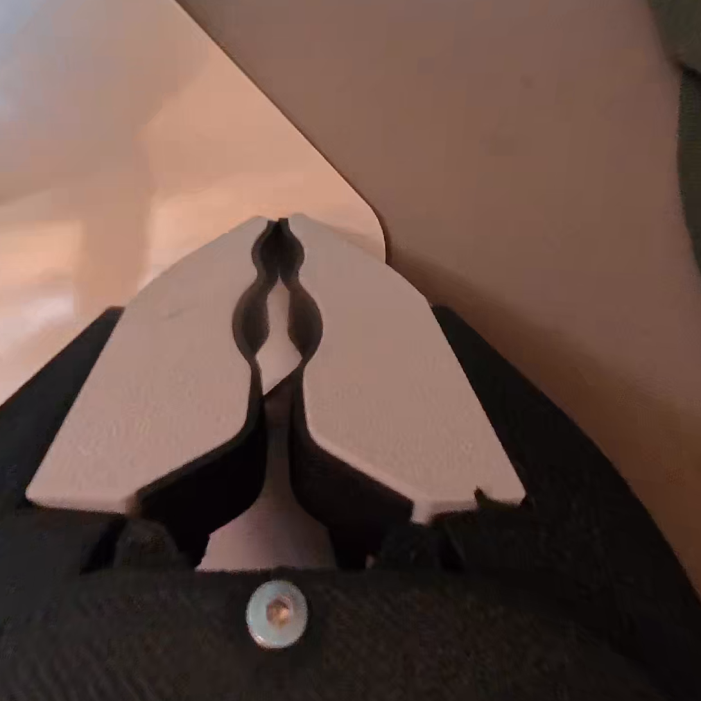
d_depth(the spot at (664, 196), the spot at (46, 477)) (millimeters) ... 70
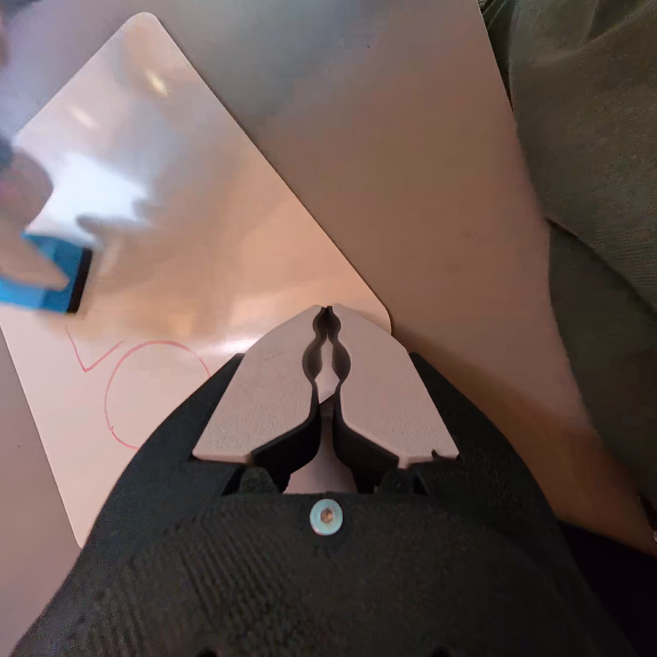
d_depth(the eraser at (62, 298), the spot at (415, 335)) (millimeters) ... 43
